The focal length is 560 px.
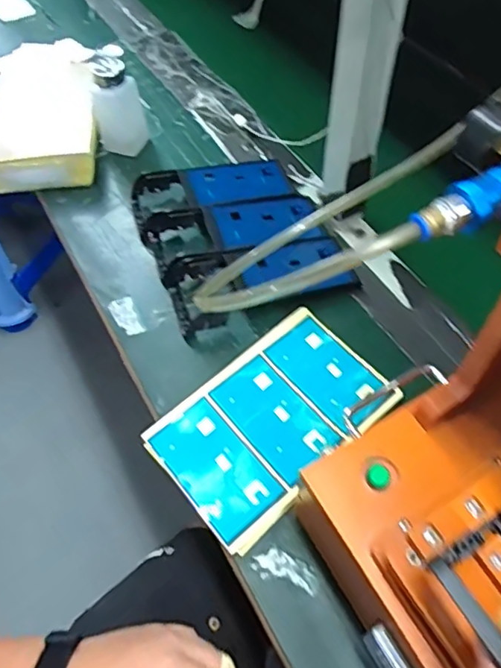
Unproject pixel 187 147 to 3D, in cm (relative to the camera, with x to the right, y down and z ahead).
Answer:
(-9.6, -28.6, 83.4)

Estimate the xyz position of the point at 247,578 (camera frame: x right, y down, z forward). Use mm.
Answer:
(-3, 207, 507)

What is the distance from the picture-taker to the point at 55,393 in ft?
5.75

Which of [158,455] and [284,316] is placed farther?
[284,316]

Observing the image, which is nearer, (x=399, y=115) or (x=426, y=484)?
(x=426, y=484)

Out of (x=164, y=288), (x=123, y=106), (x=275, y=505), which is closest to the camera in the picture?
(x=275, y=505)

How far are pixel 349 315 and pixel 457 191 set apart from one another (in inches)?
13.82

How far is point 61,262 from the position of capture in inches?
59.79

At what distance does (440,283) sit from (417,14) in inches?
11.59

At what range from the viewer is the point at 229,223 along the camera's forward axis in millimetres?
694

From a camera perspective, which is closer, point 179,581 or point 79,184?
point 179,581

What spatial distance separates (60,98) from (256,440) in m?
0.73

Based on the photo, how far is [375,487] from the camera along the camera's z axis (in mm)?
426

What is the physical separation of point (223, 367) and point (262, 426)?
0.08 m

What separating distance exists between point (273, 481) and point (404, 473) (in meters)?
0.15

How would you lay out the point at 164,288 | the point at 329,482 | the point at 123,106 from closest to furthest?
the point at 329,482
the point at 164,288
the point at 123,106

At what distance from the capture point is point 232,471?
21.54 inches

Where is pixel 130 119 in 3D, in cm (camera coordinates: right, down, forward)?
(-17.1, -30.8, 77.6)

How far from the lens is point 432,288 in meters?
0.66

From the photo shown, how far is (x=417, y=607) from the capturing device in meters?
0.37

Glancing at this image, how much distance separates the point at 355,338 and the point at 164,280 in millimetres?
234

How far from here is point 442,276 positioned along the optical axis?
0.66 meters

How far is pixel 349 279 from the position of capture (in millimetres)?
660
